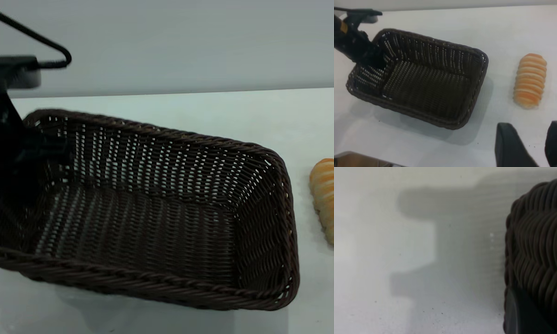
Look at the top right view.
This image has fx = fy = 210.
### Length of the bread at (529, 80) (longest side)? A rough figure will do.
5 inches.

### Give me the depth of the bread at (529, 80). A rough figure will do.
19 inches.

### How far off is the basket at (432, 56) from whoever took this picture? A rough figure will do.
22 inches.

